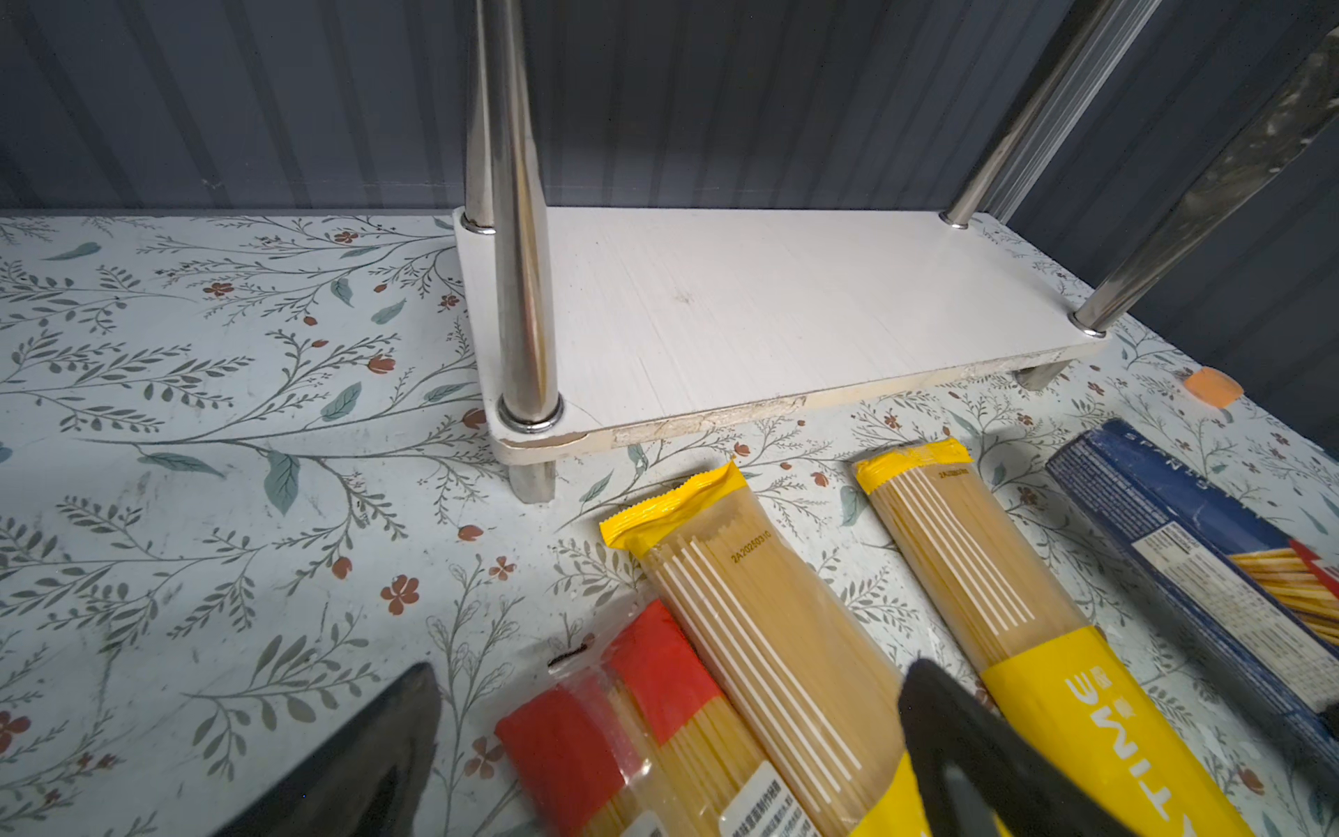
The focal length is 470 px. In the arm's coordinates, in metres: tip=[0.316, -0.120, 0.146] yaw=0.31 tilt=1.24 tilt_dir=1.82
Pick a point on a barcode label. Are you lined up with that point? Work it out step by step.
Barcode label: pixel (764, 812)
Going straight down, the gripper lands at: (617, 784)
Error right in the picture ~ 0.056 m
Error up in the picture ~ -0.006 m
Picture right, in the arm's axes = (cos(yaw), sin(yaw)) = (cos(0.31), sin(0.31)) = (0.952, 0.305)
Picture up, in the arm's axes = (-sin(yaw), cos(yaw)) = (-0.305, 0.952)
Move = error right * picture right + error up * picture up = 0.056 * (0.952, 0.305) + (-0.006) * (-0.305, 0.952) = (0.055, 0.011) m
Goal = tip + move = (0.316, -0.120) + (0.055, 0.011) = (0.371, -0.109) m
Length of the move = sqrt(0.055**2 + 0.011**2) = 0.056 m
Lined up (within 0.02 m)? 0.056 >= 0.02, so no
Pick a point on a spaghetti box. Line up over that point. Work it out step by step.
Spaghetti box: pixel (1197, 542)
Going straight down, the gripper lands at: (617, 784)
Error right in the picture ~ 0.308 m
Error up in the picture ~ 0.100 m
Picture right, in the arm's axes = (cos(yaw), sin(yaw)) = (cos(0.31), sin(0.31)) = (0.952, 0.305)
Picture up, in the arm's axes = (-sin(yaw), cos(yaw)) = (-0.305, 0.952)
Move = error right * picture right + error up * picture up = 0.308 * (0.952, 0.305) + 0.100 * (-0.305, 0.952) = (0.263, 0.189) m
Goal = tip + move = (0.316, -0.120) + (0.263, 0.189) = (0.579, 0.069) m
Length of the move = sqrt(0.263**2 + 0.189**2) = 0.324 m
Lined up already (within 0.02 m)? 0.324 >= 0.02, so no
